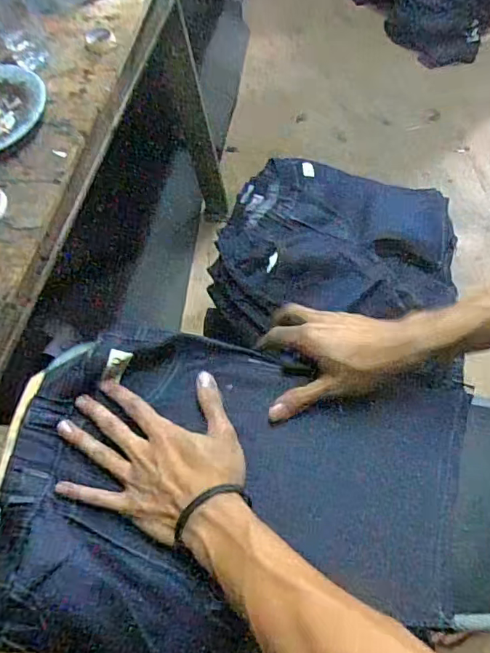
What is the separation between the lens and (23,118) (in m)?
0.78

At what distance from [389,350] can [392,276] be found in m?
0.64

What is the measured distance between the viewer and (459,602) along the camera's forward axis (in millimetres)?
405

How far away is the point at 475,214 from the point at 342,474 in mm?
1502

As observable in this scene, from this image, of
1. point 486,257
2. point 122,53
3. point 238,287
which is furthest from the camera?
point 486,257

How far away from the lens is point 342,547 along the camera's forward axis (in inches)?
17.34

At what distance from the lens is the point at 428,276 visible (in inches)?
41.01

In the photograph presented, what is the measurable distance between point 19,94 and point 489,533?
88.5 cm

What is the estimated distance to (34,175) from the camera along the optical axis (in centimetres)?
74.8

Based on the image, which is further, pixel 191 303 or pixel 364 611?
pixel 191 303

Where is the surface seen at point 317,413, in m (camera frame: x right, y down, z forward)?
(0.073, 0.084, 0.485)

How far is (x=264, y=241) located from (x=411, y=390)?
22.95 inches

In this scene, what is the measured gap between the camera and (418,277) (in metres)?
1.03

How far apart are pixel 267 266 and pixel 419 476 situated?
61.6 centimetres

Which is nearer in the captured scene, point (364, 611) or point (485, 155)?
point (364, 611)

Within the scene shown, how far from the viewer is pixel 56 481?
0.47 meters

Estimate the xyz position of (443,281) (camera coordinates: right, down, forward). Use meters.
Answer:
(0.439, -0.099, 1.051)

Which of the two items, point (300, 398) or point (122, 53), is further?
point (122, 53)

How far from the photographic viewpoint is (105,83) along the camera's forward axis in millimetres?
835

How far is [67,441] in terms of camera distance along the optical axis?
1.606ft

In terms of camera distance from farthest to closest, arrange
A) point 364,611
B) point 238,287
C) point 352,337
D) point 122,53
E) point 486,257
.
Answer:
point 486,257 > point 238,287 > point 122,53 > point 352,337 > point 364,611

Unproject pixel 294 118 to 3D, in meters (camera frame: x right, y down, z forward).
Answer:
(0.229, -0.940, 2.180)

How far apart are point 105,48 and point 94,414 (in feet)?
2.32
